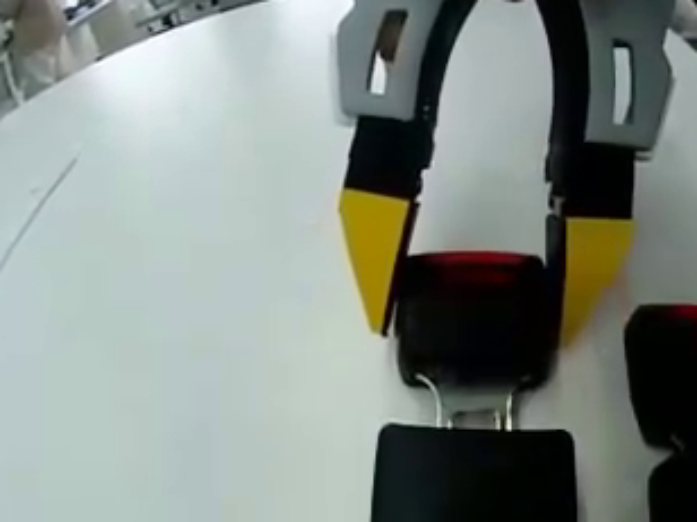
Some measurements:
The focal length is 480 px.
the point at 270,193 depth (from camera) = 10 inches
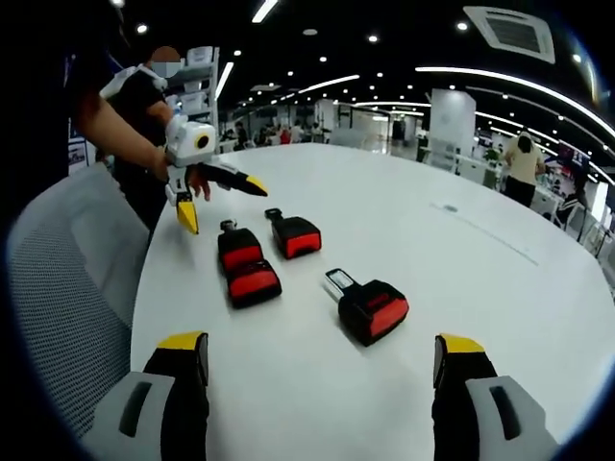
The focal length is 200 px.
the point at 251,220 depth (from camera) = 14 inches
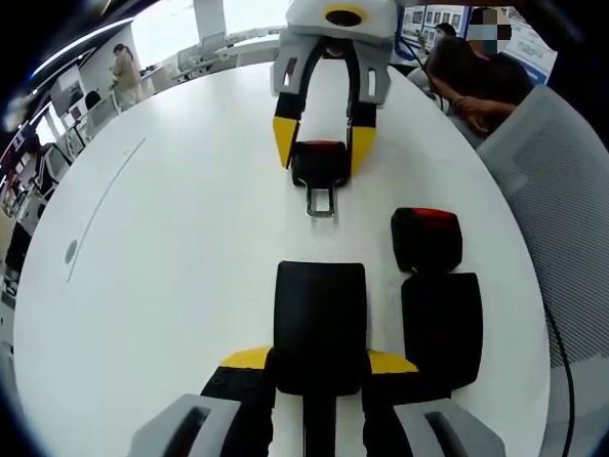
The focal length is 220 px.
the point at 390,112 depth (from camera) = 11 inches
